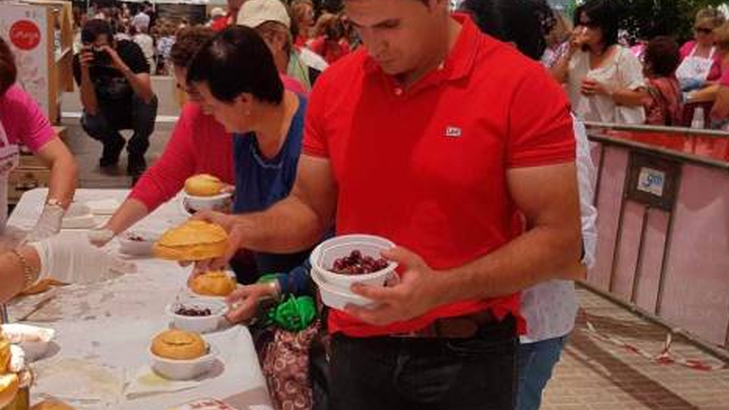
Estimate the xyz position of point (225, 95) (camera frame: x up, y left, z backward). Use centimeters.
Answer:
(39, 50, -319)

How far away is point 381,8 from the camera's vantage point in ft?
6.70

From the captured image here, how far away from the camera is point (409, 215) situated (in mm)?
2135

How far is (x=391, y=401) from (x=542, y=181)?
702mm

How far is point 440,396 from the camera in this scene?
2165 millimetres

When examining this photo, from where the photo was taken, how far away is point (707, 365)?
5359 mm

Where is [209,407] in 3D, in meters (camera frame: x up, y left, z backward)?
(-0.46, 0.35, -1.97)

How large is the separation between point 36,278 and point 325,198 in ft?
2.61

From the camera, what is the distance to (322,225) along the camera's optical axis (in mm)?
2538

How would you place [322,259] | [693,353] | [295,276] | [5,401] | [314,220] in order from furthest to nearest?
[693,353], [295,276], [314,220], [322,259], [5,401]

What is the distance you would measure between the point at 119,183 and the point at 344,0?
26.5ft

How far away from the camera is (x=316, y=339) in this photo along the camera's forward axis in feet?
9.72

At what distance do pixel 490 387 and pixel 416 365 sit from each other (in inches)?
7.6

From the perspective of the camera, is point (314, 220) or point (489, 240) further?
point (314, 220)

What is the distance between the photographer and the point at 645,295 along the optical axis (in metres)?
5.21

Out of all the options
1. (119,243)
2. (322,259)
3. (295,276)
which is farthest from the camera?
(119,243)

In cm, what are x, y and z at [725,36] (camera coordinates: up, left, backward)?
(148, -316, -789)

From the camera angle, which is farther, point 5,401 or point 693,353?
point 693,353

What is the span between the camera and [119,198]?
15.1 ft

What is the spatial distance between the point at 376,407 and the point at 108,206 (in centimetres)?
248

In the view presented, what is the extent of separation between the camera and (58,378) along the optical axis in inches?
88.9

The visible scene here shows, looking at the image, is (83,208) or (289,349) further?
(83,208)

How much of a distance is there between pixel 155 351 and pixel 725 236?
3.18 meters
